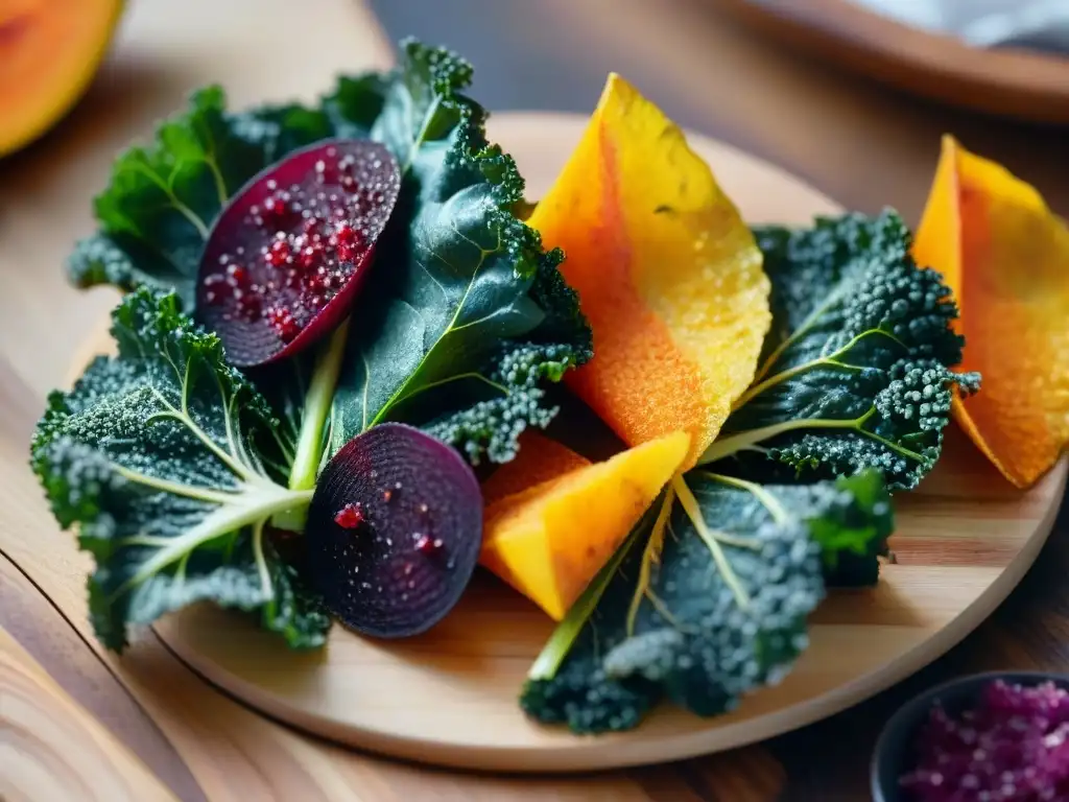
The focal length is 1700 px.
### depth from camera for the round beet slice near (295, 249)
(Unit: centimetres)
43.5 centimetres

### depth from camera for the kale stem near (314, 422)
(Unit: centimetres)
42.2 centimetres

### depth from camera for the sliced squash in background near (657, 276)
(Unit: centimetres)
42.9 centimetres

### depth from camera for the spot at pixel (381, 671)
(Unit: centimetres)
38.7 centimetres

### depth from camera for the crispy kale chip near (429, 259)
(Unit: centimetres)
41.7 centimetres

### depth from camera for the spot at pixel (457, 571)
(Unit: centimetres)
38.3 centimetres

